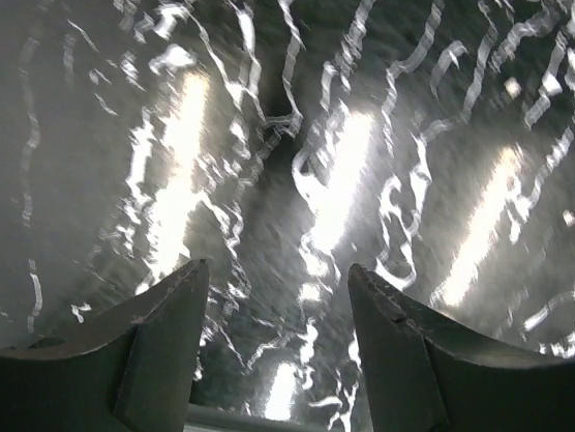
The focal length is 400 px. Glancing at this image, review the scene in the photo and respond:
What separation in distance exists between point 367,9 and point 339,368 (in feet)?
0.733

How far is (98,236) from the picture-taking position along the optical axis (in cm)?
24.3

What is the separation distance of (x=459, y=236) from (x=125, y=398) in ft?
0.729

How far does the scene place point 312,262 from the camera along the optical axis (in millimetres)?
252

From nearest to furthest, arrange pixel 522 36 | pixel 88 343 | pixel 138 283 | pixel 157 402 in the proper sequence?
pixel 88 343, pixel 157 402, pixel 522 36, pixel 138 283

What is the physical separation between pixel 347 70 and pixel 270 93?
4.3 centimetres

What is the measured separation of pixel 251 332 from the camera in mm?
268

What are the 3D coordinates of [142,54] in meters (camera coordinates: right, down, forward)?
(-0.076, -0.084, 0.210)

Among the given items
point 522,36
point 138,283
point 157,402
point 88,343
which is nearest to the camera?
point 88,343

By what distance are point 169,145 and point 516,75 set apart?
0.193 meters

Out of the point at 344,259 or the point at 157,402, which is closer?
the point at 157,402

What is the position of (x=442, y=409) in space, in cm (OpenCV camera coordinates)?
(2.6, 3.2, 6.7)

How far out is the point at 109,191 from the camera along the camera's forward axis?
0.767 ft

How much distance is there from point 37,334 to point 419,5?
1.002 feet

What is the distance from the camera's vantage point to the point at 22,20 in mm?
203

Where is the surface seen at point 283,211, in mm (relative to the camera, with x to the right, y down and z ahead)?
(-2, -2, 240)

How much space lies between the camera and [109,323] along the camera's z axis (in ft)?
0.280

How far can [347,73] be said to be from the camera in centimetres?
21.5

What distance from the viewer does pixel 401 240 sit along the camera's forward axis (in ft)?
0.814

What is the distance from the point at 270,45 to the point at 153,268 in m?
0.149

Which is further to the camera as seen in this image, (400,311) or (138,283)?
(138,283)

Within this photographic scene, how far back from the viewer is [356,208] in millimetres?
241

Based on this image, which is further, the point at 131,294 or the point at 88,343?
the point at 131,294
